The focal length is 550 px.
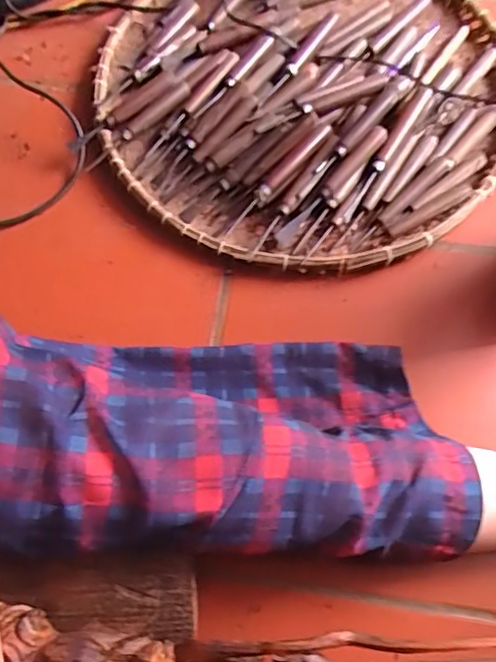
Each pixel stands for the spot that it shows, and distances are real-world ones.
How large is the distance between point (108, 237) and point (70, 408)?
0.31 m

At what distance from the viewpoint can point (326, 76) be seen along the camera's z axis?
2.528ft

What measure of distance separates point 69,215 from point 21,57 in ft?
0.95

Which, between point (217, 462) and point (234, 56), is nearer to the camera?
point (217, 462)

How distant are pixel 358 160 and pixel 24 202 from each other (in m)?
0.41

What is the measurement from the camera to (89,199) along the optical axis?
69.9 cm

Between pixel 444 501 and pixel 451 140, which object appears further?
pixel 451 140

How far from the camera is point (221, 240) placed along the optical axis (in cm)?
66.7

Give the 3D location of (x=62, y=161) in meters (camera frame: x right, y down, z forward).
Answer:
(-0.241, -0.211, 0.738)

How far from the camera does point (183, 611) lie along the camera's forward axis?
46.2 centimetres

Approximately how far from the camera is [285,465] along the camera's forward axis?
0.44m

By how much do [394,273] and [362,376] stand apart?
138 mm

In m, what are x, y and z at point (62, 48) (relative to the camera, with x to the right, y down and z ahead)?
(-0.264, -0.388, 0.832)

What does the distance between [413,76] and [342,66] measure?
92mm

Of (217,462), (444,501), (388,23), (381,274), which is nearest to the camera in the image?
(217,462)

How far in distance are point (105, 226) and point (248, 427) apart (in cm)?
36.0

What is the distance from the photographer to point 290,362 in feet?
2.04

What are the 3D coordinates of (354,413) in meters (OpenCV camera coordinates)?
(0.111, 0.091, 0.585)

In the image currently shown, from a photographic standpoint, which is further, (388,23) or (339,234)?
(388,23)

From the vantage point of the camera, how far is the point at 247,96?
73.6 centimetres

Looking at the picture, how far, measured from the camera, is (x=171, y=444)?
425 mm

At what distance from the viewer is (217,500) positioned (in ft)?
1.36

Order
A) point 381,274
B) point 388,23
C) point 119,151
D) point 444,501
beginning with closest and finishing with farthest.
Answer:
1. point 444,501
2. point 381,274
3. point 119,151
4. point 388,23
